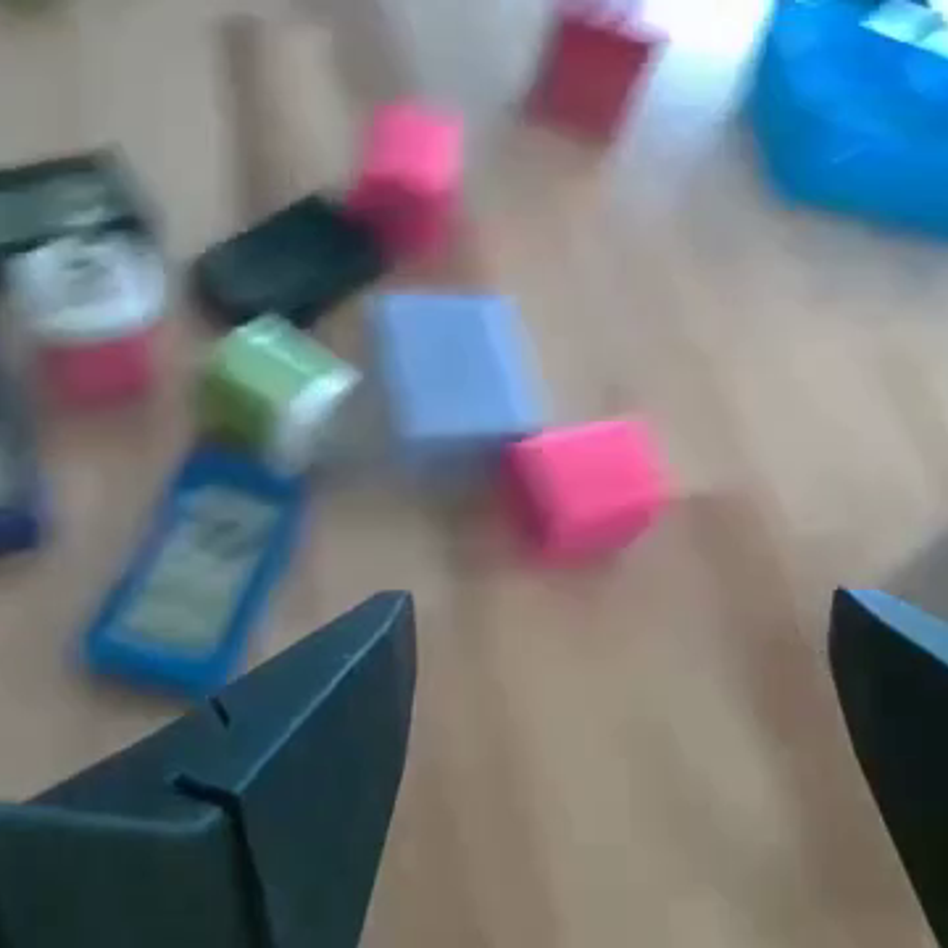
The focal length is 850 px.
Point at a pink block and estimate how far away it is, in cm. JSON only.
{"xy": [588, 488], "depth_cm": 25.3}
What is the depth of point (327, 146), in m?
0.337
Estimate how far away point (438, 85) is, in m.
0.383
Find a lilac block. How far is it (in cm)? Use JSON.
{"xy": [451, 364], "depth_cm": 26.4}
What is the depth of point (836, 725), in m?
0.275
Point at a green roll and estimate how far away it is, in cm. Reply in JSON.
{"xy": [275, 385], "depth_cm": 23.5}
